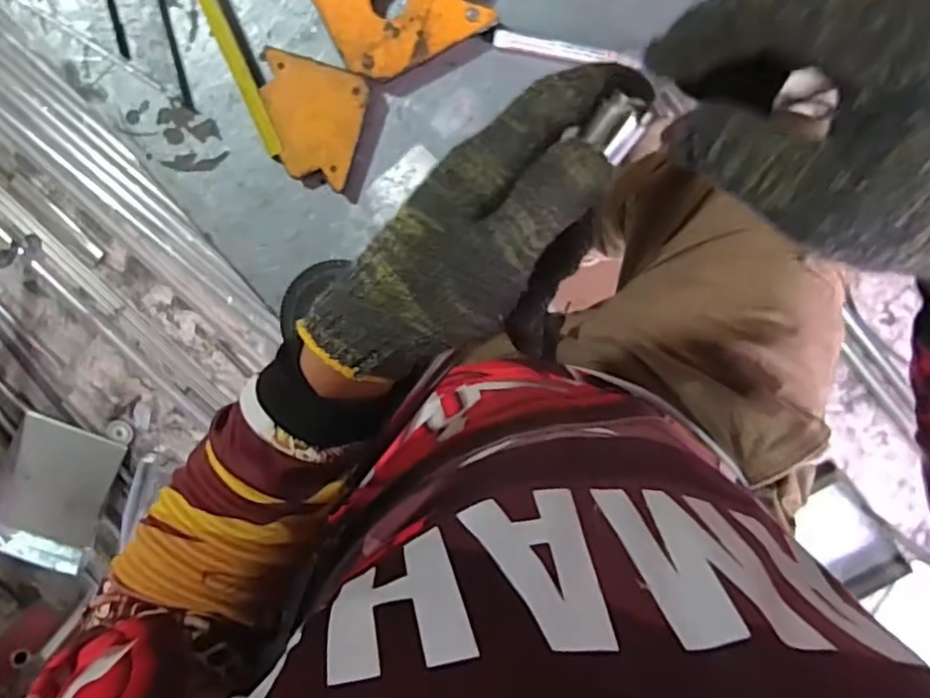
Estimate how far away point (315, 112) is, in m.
0.47
